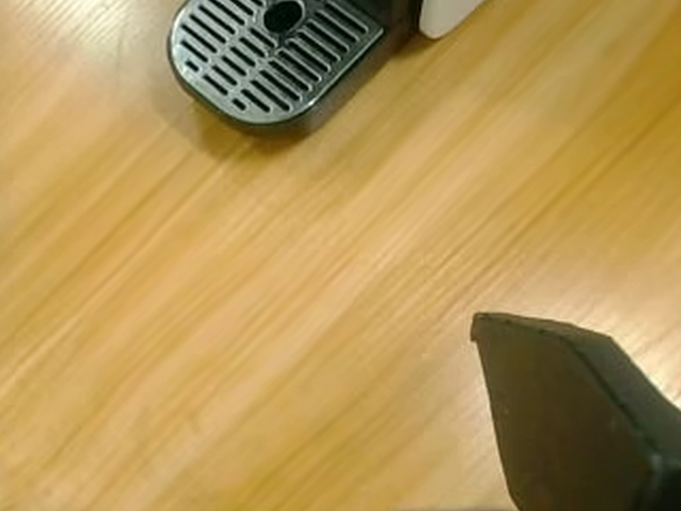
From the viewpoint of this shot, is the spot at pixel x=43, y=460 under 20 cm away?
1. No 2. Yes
1.

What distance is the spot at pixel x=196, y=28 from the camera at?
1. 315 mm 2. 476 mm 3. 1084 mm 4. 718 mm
1.

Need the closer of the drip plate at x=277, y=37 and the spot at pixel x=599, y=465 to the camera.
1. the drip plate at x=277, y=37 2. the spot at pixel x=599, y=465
2.

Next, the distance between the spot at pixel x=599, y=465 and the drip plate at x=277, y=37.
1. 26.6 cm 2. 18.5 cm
1.

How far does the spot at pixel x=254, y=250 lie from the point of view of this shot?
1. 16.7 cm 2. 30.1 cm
2.

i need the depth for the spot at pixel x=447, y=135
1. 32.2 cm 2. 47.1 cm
1.

